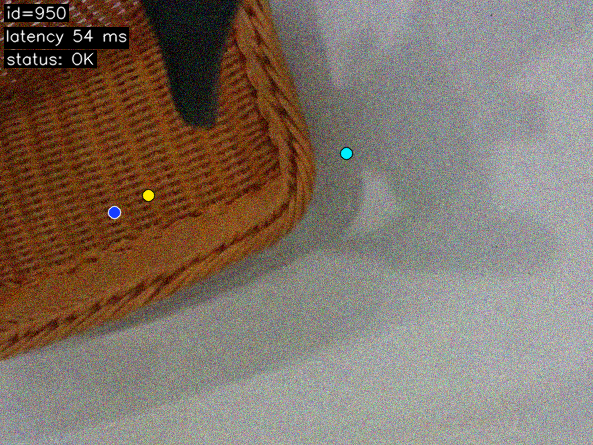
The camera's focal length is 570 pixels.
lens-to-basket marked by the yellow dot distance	36.3cm.
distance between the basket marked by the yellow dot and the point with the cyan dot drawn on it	12.8cm.
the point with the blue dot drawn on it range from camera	37.0cm.
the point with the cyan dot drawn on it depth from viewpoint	34.3cm.
